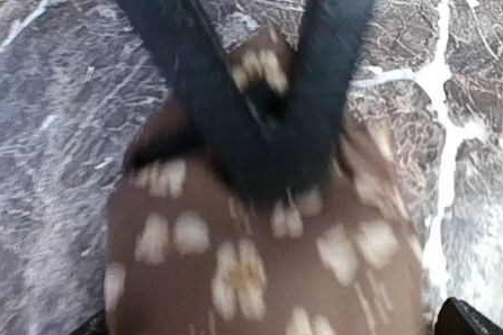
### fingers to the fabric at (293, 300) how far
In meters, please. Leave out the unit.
0.043

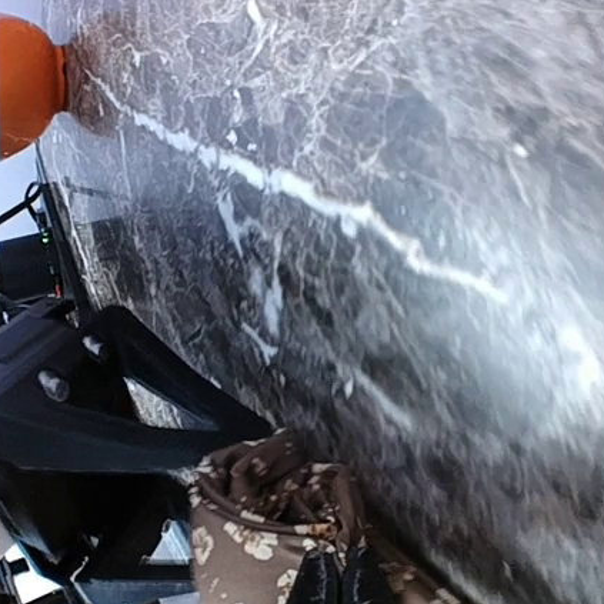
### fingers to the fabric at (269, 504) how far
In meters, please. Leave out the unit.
0.022

